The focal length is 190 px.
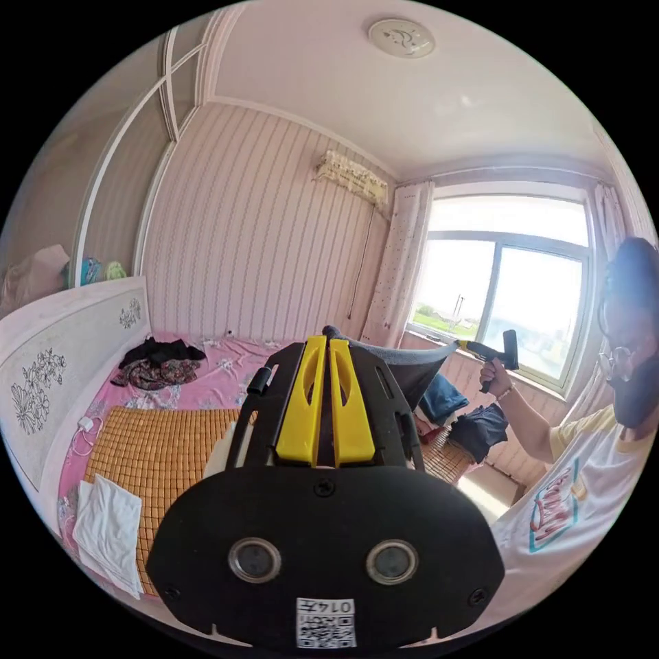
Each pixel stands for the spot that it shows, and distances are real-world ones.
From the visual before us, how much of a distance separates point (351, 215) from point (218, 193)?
1.825 meters

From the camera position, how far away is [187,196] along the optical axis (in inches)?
56.20

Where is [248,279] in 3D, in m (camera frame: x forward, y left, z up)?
(2.133, 1.005, 0.684)

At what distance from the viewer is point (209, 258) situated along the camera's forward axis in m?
1.826

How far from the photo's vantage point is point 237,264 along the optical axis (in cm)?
200.8

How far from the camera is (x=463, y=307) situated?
2460mm

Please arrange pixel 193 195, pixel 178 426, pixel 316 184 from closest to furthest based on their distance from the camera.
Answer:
pixel 178 426
pixel 193 195
pixel 316 184

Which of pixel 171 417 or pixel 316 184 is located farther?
pixel 316 184

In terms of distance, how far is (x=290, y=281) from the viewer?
2.405 m

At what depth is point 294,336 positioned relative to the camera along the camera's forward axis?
8.696 ft

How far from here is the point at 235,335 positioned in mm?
2260

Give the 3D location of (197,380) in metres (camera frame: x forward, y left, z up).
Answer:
(1.383, 1.143, -0.376)

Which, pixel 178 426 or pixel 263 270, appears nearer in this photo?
pixel 178 426

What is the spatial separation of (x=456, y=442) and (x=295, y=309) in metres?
2.328

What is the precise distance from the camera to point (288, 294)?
2445 millimetres

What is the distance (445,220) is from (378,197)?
3.969ft

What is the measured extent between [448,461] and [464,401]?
487mm

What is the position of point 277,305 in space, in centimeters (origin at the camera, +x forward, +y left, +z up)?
(241.5, 70.1, 40.0)

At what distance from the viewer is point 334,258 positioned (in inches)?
103.41

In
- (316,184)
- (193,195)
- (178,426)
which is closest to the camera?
(178,426)

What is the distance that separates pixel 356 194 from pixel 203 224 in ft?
7.056

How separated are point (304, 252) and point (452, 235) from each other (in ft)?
7.746

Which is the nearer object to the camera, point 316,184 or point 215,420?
point 215,420
